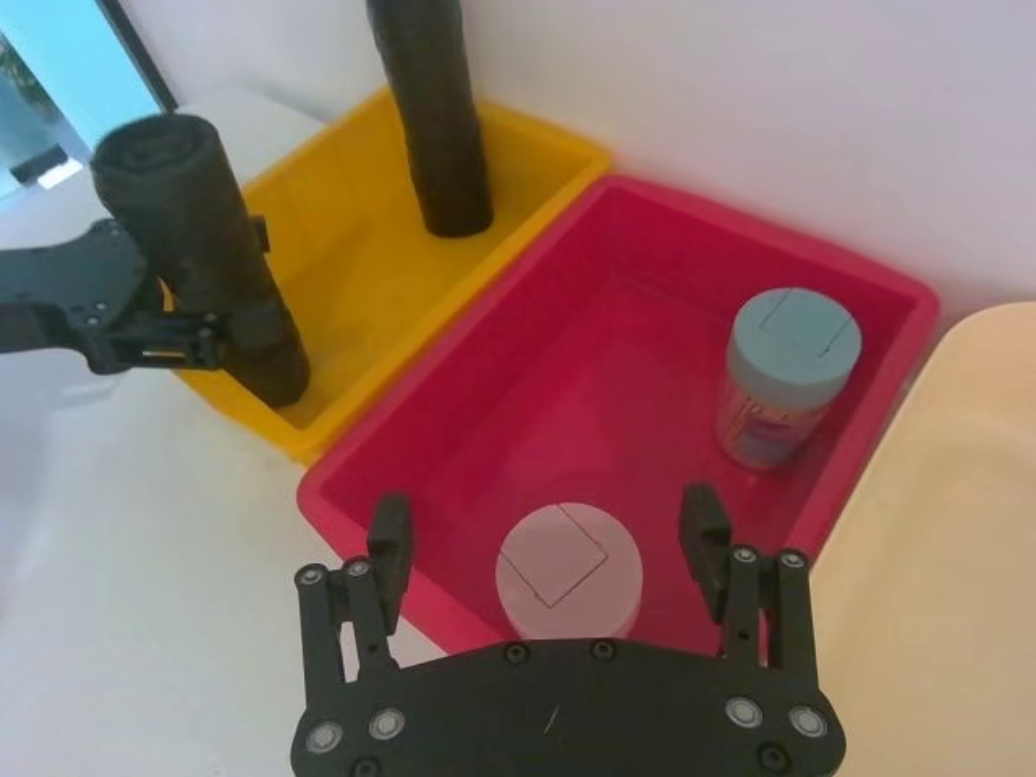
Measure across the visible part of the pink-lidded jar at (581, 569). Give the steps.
True span ≈ 4.9 cm
Edges: (495, 572), (641, 568)
Apparent span = √((641 - 495)² + (572 - 568)²) = 146 px
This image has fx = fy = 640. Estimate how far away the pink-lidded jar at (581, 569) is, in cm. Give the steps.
Distance from the camera = focal length · true span / apparent span = 640 · 4.9 / 146 = 21.5 cm
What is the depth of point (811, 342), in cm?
25.1
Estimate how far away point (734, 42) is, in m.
0.281
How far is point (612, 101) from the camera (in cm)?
34.5
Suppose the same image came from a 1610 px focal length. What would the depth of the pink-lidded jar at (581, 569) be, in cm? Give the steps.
Distance from the camera = focal length · true span / apparent span = 1610 · 4.9 / 146 = 54.0 cm
